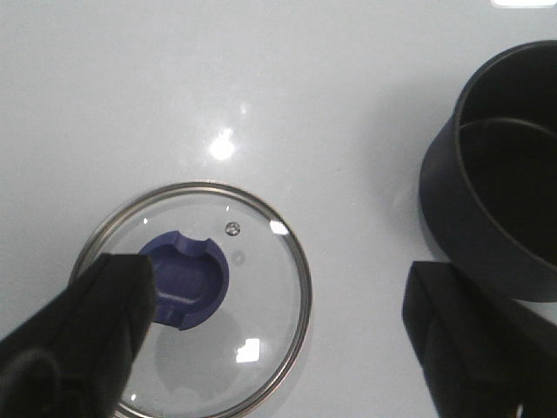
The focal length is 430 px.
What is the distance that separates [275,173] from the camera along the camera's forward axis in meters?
0.344

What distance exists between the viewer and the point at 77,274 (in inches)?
12.12

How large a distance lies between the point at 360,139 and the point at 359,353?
0.167m

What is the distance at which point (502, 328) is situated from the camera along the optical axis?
7.9cm

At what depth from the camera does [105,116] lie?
35.6cm

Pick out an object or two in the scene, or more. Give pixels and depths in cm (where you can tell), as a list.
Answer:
- glass lid (195, 301)
- pot (500, 201): 34.4 cm

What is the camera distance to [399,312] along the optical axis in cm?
30.9

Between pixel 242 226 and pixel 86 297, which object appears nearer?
pixel 86 297

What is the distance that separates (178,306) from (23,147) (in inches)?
7.68

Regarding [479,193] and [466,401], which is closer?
[466,401]

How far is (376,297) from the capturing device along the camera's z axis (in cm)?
31.1

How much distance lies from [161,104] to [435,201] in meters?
0.232

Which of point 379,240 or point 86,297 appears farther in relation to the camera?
point 379,240

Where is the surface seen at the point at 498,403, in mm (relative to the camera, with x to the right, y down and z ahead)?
(36, 35, 71)

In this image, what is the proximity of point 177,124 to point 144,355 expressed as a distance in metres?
0.179

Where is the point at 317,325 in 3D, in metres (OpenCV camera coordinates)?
(0.027, 0.094, 0.303)

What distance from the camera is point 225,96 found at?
368mm

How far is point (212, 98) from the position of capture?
1.202 feet
